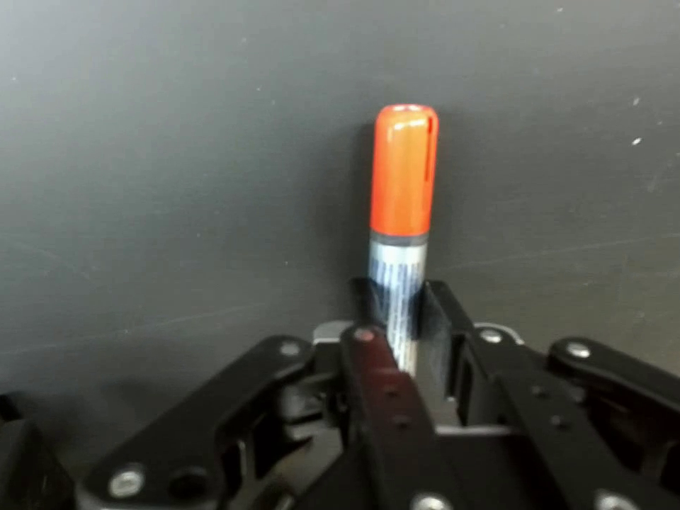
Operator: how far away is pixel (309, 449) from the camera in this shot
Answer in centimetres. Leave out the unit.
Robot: 22.2
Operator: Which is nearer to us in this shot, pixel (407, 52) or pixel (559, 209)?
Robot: pixel (407, 52)
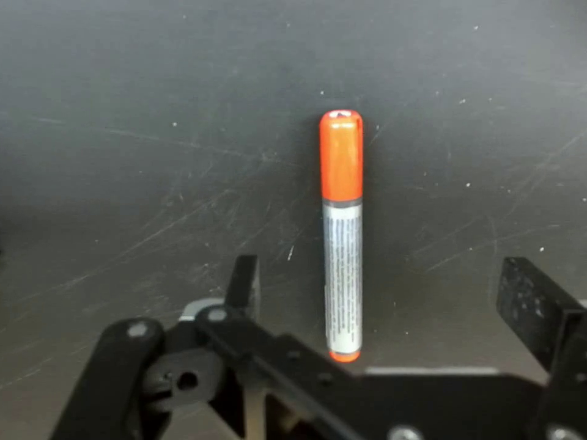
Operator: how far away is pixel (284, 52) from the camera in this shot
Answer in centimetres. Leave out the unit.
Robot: 18.5
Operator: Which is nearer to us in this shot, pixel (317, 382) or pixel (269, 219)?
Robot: pixel (317, 382)
